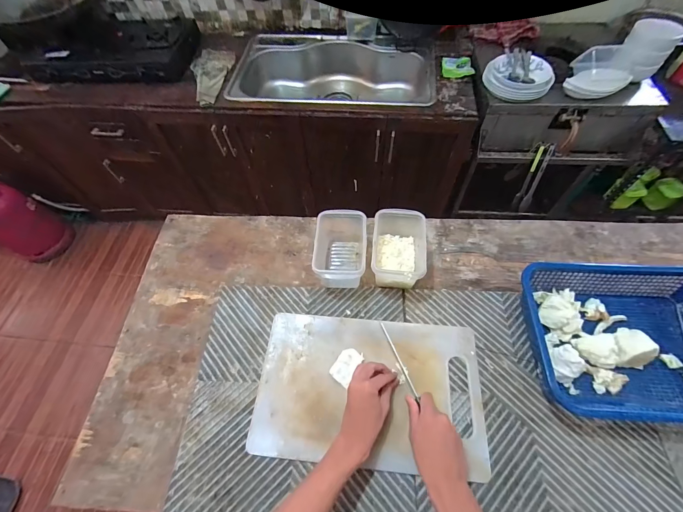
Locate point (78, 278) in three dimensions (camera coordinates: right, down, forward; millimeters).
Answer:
(-1480, 125, 1740)

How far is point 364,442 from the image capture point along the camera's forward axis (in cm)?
45.6

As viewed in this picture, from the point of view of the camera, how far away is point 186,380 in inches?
23.49

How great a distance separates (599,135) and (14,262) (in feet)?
9.70

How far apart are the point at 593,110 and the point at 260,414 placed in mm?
1416

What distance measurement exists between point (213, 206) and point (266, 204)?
377 mm

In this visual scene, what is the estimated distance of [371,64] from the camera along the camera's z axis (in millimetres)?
1457

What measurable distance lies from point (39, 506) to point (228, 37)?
2.19m

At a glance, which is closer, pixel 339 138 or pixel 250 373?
pixel 250 373

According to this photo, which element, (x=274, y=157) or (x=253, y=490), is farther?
(x=274, y=157)

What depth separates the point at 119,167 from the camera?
5.082ft

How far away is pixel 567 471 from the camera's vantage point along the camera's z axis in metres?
0.49

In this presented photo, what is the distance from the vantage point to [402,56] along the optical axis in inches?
54.47

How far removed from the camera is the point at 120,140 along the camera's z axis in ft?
4.73

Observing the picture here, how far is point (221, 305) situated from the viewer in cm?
66.8

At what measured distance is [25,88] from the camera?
1.31 m

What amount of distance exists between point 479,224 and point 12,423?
2.11 metres

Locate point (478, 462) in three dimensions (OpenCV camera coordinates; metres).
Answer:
(0.220, 0.332, 0.496)

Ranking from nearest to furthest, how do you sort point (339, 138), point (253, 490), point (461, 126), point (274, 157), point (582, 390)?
1. point (253, 490)
2. point (582, 390)
3. point (461, 126)
4. point (339, 138)
5. point (274, 157)

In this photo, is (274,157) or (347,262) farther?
(274,157)

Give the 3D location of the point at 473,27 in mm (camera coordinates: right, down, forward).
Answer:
(563, -978, 1319)

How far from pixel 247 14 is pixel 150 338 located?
1.51 meters

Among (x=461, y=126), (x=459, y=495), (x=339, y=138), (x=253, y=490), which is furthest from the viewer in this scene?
(x=339, y=138)
